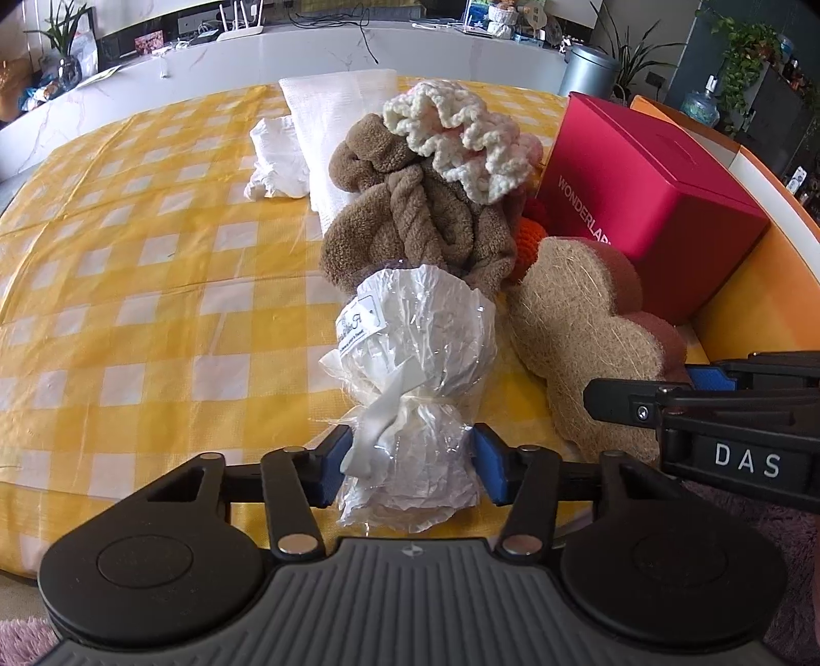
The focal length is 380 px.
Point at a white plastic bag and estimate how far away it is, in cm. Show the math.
Pixel: (416, 334)
Edge pixels: (388, 526), (418, 268)
Size in the image = √((418 - 388)² + (526 - 268)²) = 260 px
Real size ≈ 10.0 cm
Depth = focal length · real size / size in the image = 380 · 10.0 / 260 = 14.6 cm
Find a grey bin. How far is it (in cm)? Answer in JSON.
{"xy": [590, 73], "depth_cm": 126.7}
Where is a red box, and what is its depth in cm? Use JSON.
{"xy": [628, 181], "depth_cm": 16.7}
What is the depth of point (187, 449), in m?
0.160
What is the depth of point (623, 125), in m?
0.173
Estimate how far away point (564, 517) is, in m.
0.166
